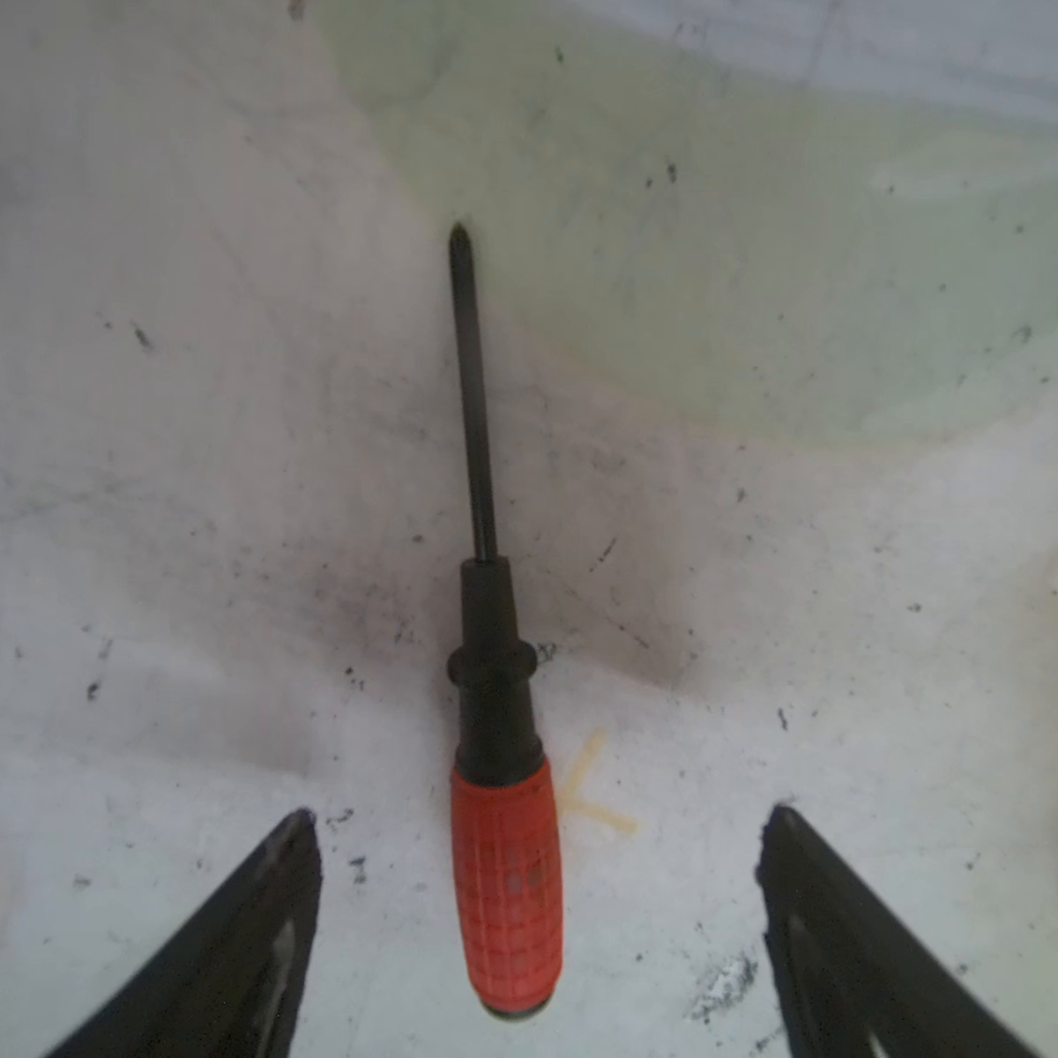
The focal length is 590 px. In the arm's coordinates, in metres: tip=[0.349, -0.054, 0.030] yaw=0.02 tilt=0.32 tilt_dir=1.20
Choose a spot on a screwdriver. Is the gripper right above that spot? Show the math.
Screwdriver: pixel (506, 879)
Going straight down, the gripper lands at: (539, 837)
Gap right in the picture ≈ -0.006 m
Gap up in the picture ≈ -0.006 m
Picture right, in the arm's axes = (cos(yaw), sin(yaw)) = (cos(0.02), sin(0.02)) = (1.000, 0.020)
Picture up, in the arm's axes = (-sin(yaw), cos(yaw)) = (-0.020, 1.000)
Move = gap right × picture right + gap up × picture up = -0.006 × (1.000, 0.020) + (-0.006) × (-0.020, 1.000) = (-0.006, -0.006) m
Goal = tip + move = (0.349, -0.054) + (-0.006, -0.006) = (0.343, -0.060) m
Distance to move = √((-0.006)² + (-0.006)²) = 0.008 m
Lined up (within 0.02 m)? 0.008 < 0.02, so yes
